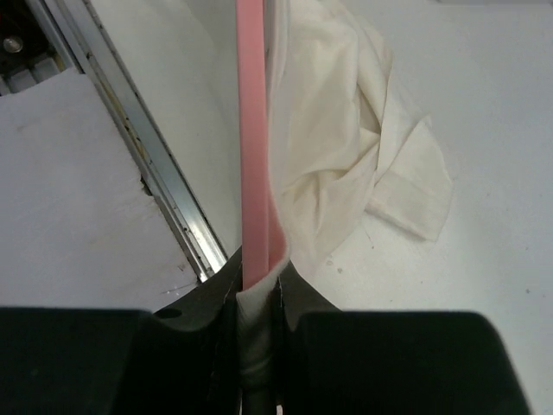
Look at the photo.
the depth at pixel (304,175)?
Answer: 38.8 cm
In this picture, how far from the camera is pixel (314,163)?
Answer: 38.7 cm
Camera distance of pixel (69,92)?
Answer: 38.9 cm
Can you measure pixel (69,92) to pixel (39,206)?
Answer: 13.6 cm
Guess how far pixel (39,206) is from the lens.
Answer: 38.3 cm
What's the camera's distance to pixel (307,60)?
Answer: 38.7 cm
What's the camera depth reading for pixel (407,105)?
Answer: 41.0 cm
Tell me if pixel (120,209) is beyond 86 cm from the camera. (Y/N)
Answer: N
